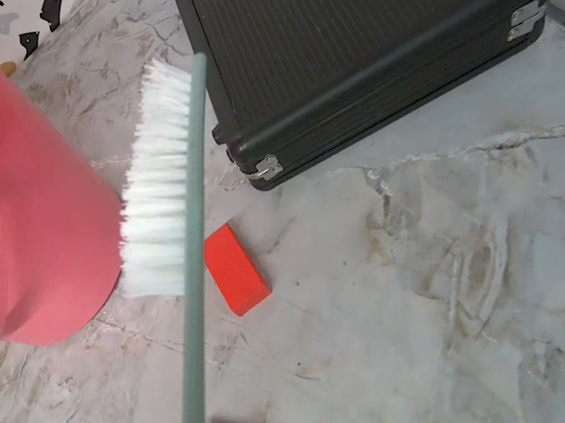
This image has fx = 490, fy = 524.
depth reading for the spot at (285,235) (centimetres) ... 36.6
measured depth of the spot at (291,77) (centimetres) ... 34.4
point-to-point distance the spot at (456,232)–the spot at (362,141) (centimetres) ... 9.2
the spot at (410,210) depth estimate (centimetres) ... 34.5
